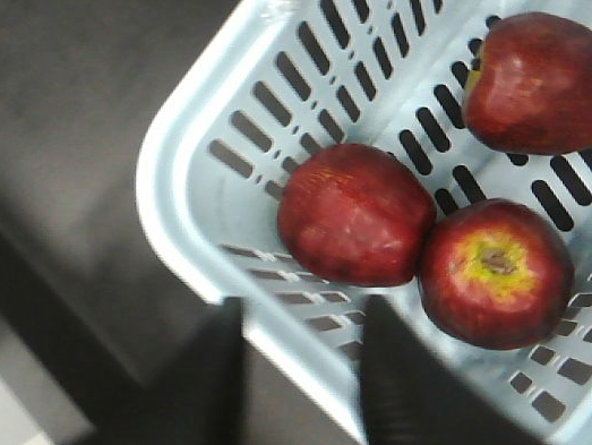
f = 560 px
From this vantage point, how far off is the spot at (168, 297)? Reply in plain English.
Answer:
It's roughly 15.2 in from the lens.
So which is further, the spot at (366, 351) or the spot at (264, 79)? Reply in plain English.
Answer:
That's the spot at (264, 79).
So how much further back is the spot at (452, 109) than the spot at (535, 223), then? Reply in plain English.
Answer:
It's 3.3 in farther away.
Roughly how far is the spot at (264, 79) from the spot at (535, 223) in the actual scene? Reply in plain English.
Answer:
My estimate is 5.7 in.
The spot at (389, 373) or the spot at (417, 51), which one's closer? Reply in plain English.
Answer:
The spot at (389, 373) is nearer the lens.
